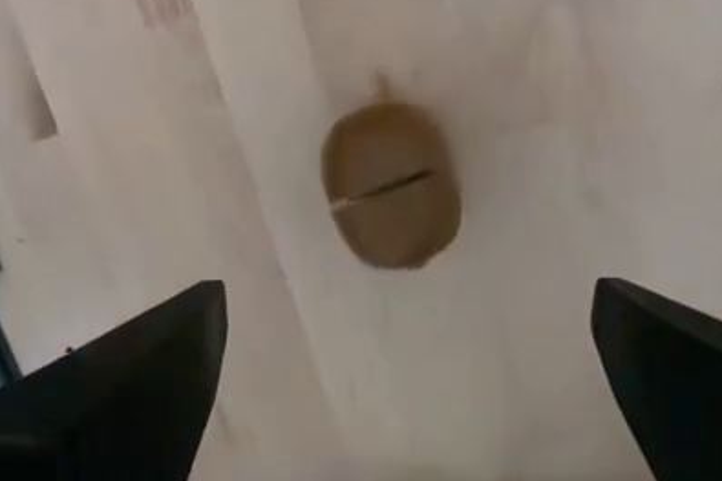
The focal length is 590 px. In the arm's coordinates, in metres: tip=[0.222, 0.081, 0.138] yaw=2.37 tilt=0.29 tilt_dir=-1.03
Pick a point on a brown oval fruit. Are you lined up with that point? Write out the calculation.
Brown oval fruit: at (392, 189)
Going straight down, the gripper lands at: (476, 147)
Gap right in the picture ≈ -0.026 m
Gap up in the picture ≈ -0.009 m
Picture right, in the arm's axes = (cos(yaw), sin(yaw)) = (cos(2.37), sin(2.37)) = (-0.717, 0.697)
Picture up, in the arm's axes = (-sin(yaw), cos(yaw)) = (-0.697, -0.717)
Move = gap right × picture right + gap up × picture up = -0.026 × (-0.717, 0.697) + (-0.009) × (-0.697, -0.717) = (0.025, -0.012) m
Target = tip + move = (0.222, 0.081) + (0.025, -0.012) = (0.247, 0.069) m
Length of the move = √(0.025² + (-0.012)²) = 0.028 m
Lined up (within 0.02 m)? 0.028 ≥ 0.02, so no
